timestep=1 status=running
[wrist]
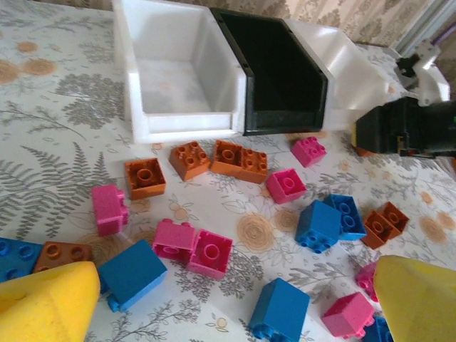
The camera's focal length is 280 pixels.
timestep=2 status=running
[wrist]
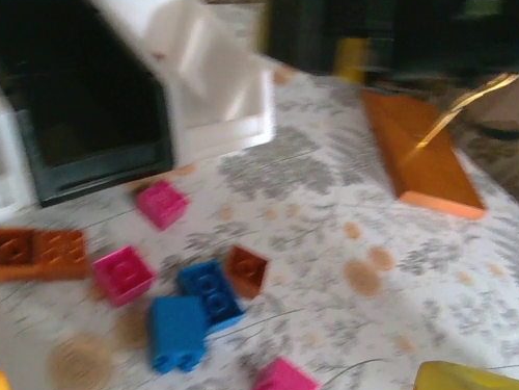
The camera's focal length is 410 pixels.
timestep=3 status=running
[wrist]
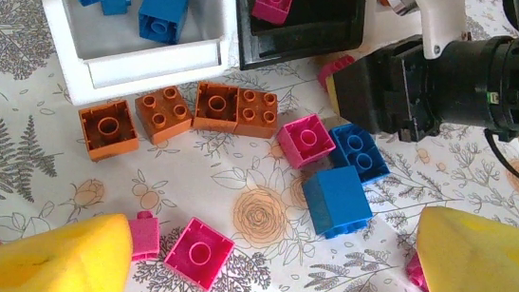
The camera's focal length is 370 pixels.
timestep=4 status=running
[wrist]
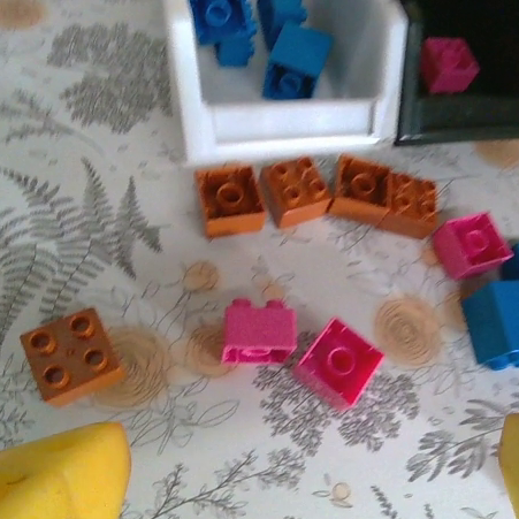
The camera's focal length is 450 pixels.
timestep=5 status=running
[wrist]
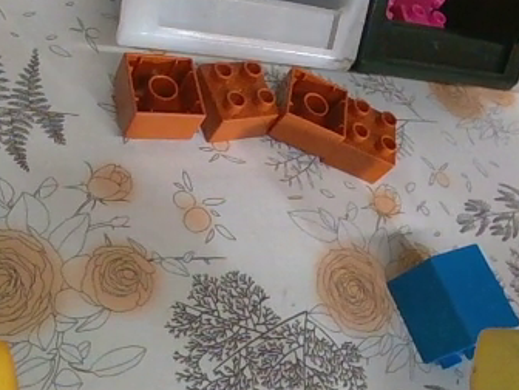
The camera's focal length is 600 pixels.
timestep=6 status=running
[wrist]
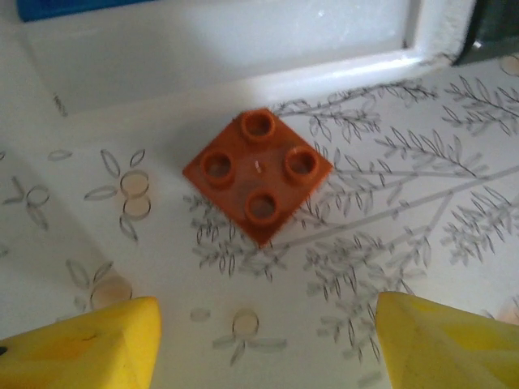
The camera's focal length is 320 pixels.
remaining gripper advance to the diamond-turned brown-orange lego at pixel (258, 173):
1.2 centimetres
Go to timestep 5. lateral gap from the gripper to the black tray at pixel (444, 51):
11.3 centimetres right
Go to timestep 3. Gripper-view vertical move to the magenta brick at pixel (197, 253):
Down
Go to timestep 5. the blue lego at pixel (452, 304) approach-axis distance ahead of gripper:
12.5 centimetres
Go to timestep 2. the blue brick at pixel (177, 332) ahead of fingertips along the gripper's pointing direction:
13.4 centimetres
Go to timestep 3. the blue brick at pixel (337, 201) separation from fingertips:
17.0 centimetres
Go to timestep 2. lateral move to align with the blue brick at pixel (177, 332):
1.9 centimetres left
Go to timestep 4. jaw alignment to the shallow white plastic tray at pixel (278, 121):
1.7 centimetres left, 4.2 centimetres up
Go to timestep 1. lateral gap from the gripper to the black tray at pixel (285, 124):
6.5 centimetres right
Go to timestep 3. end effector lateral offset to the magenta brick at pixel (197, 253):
4.4 centimetres left
